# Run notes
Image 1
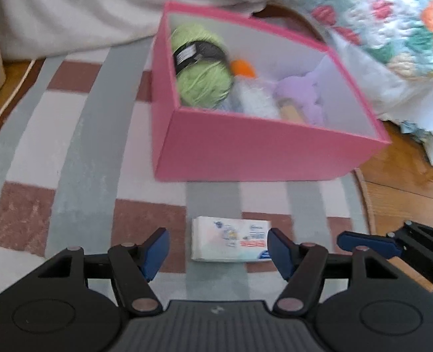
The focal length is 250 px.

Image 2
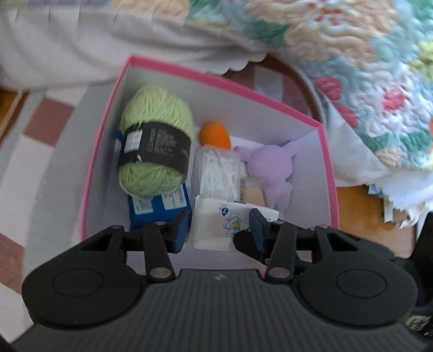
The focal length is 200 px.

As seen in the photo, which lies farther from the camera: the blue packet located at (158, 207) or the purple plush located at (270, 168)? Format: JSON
{"answer": "purple plush"}
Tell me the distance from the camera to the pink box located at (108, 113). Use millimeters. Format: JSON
{"answer_mm": 143}
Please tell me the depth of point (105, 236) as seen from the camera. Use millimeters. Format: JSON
{"answer_mm": 82}
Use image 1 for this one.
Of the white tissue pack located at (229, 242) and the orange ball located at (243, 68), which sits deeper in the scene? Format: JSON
{"answer": "orange ball"}
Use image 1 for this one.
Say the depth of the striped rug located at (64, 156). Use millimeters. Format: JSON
{"answer_mm": 221}
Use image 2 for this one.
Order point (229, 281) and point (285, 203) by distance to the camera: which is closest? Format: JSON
{"answer": "point (229, 281)"}
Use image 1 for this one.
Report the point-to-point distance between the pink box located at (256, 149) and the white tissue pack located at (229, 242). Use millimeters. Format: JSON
{"answer_mm": 88}
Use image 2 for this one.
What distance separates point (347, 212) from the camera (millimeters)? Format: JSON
{"answer_mm": 438}
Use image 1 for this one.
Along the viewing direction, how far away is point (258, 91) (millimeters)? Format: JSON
{"answer_mm": 337}
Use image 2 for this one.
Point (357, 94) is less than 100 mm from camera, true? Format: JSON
{"answer": false}
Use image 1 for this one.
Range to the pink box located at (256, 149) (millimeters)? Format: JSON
{"answer_mm": 223}
